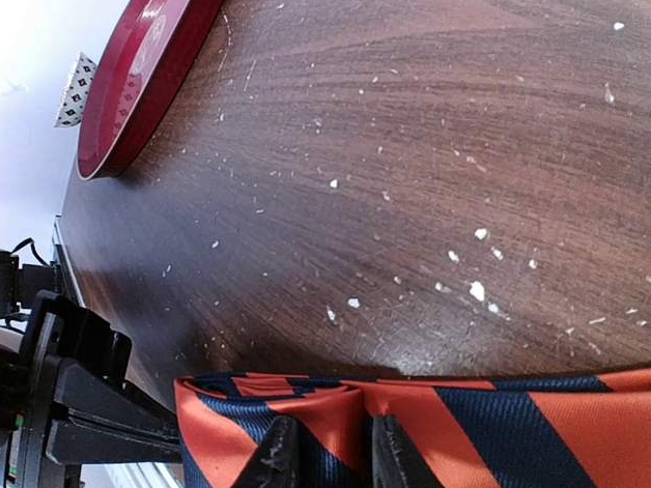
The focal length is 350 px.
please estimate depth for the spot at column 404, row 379 3.8 inches
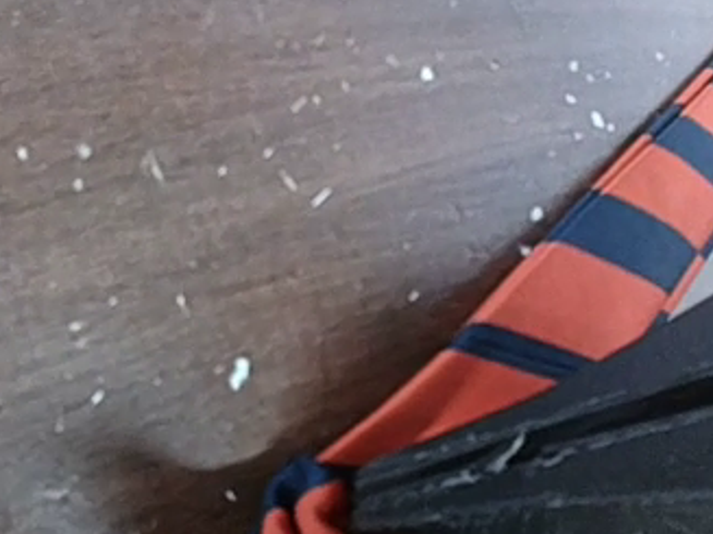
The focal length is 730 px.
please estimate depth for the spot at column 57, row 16 4.0 inches
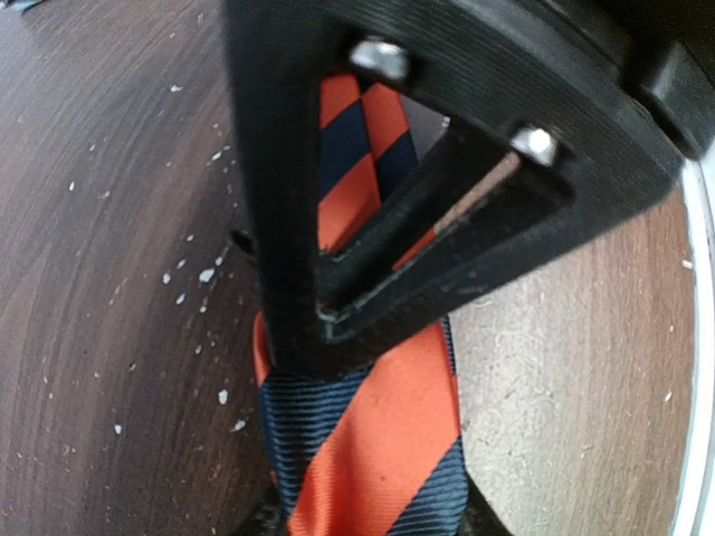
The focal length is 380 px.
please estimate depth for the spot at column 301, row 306 2.5 inches
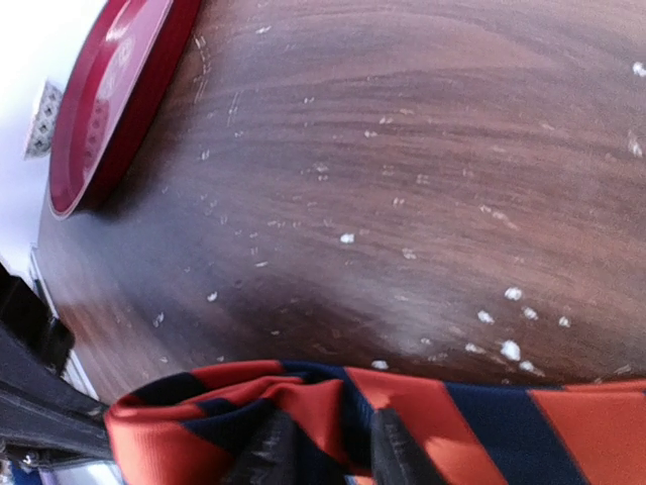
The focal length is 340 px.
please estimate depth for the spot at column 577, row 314 2.8 inches
